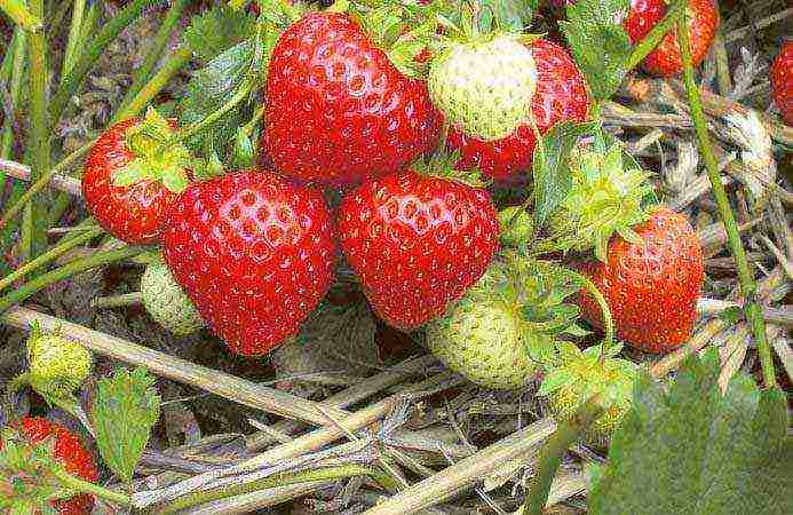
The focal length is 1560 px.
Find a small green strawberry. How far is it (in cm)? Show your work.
Pixel: (506, 323)
Endpoints: (446, 365), (571, 275)
Apparent size = √((571 - 446)² + (365 - 275)²) = 154 px
True size ≈ 3.5 cm
Distance = focal length × true size / apparent size = 1560 × 3.5 / 154 = 35.5 cm
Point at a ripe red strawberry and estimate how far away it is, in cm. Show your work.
Pixel: (252, 255)
Endpoints: (220, 177), (284, 338)
Apparent size = √((284 - 220)² + (338 - 177)²) = 173 px
True size ≈ 3.7 cm
Distance = focal length × true size / apparent size = 1560 × 3.7 / 173 = 33.4 cm
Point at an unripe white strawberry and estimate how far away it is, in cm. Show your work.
Pixel: (484, 86)
Endpoints: (429, 92), (536, 80)
Apparent size = √((536 - 429)² + (92 - 80)²) = 108 px
True size ≈ 2.1 cm
Distance = focal length × true size / apparent size = 1560 × 2.1 / 108 = 30.3 cm
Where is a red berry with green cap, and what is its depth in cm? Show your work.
Pixel: (342, 105)
Endpoints: (276, 46), (409, 163)
Apparent size = √((409 - 276)² + (163 - 46)²) = 177 px
True size ≈ 3.7 cm
Distance = focal length × true size / apparent size = 1560 × 3.7 / 177 = 32.6 cm
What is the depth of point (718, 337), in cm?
39.5
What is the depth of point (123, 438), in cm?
32.9
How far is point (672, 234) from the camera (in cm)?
36.8
